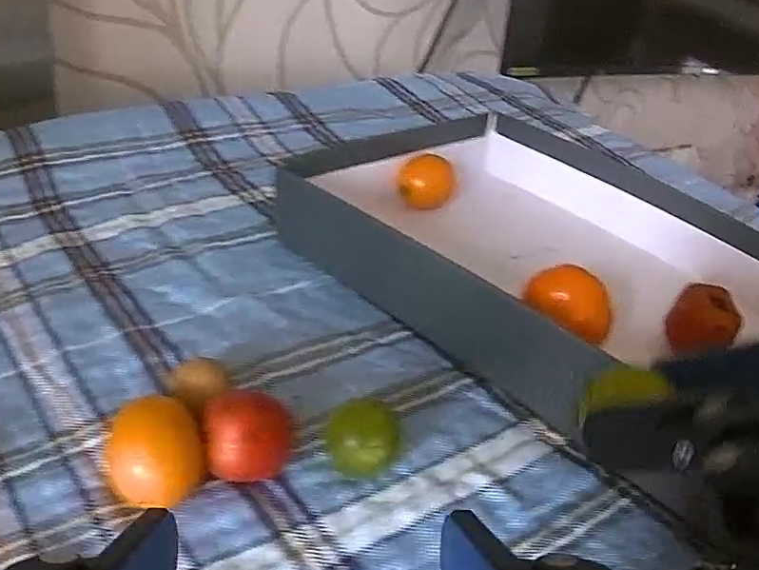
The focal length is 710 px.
- Determine the physical width of the lime at <361, 429>.
- 2.4 cm
- which is deeper the lime at <361, 429> or the orange at <562, 292>
- the orange
- The orange at <562, 292> and the lime at <361, 429>: distance?
- 10.2 cm
